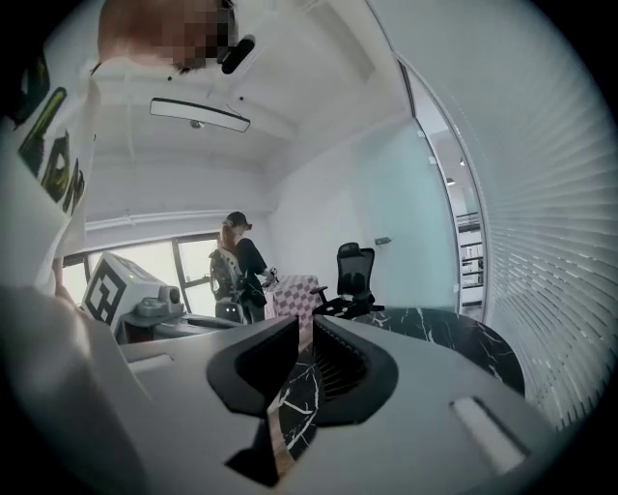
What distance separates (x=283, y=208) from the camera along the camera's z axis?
2857mm

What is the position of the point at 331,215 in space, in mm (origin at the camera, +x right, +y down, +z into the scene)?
(344, -438, 2138)

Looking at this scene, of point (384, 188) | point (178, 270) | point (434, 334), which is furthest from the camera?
point (178, 270)

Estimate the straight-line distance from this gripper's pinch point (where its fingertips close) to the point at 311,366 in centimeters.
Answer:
56.4

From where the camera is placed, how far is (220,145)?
2.229 metres

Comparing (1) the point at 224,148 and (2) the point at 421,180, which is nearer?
(2) the point at 421,180

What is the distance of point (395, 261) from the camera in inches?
63.38

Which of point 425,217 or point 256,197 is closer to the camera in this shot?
point 425,217

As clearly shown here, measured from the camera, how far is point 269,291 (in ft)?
4.924

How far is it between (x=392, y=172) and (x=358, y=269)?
121.3 centimetres

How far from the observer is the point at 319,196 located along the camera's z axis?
7.372 feet

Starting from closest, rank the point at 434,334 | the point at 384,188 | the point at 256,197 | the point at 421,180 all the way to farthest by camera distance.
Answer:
the point at 434,334
the point at 421,180
the point at 384,188
the point at 256,197

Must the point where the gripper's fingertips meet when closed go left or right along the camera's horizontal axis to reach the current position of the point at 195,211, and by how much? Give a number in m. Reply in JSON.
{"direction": "left", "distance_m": 1.784}

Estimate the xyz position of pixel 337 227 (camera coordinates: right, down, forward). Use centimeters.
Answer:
(42.1, -24.5, 209.5)

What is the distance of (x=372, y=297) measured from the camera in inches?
54.88

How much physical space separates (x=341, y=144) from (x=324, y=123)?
59.5 cm

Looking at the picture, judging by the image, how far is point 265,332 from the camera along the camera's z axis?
3.10 inches

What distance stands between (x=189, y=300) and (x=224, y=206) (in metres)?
1.911

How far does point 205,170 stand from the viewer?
91.21 inches

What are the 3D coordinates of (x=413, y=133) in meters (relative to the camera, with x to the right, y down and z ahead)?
(1.217, -1.280, 1.230)

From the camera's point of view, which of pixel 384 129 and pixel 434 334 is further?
pixel 384 129

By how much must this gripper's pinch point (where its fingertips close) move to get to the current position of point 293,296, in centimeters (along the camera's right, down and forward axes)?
(-16.4, 51.9, 144.5)

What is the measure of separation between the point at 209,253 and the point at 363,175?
3107mm

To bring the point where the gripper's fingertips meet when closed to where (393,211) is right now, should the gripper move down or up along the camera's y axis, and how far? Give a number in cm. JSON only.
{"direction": "up", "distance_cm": 44.4}

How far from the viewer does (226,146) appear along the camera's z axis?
7.573ft

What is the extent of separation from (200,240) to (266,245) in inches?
55.65

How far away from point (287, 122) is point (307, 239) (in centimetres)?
227.3
